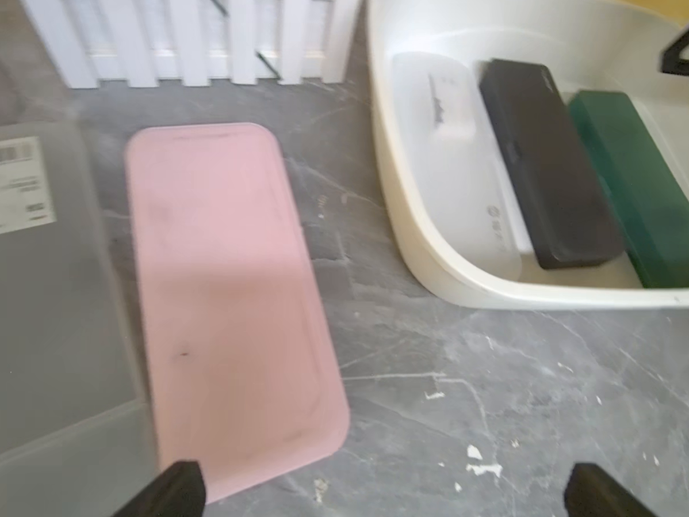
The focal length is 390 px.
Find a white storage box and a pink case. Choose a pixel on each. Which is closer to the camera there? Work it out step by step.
White storage box: pixel (469, 13), depth ≈ 34.8 cm
Pink case: pixel (250, 404), depth ≈ 19.2 cm
Depths: 19.2 < 34.8
Closer: pink case
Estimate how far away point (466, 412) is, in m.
0.250
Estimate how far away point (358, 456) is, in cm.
22.3
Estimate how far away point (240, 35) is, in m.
0.273
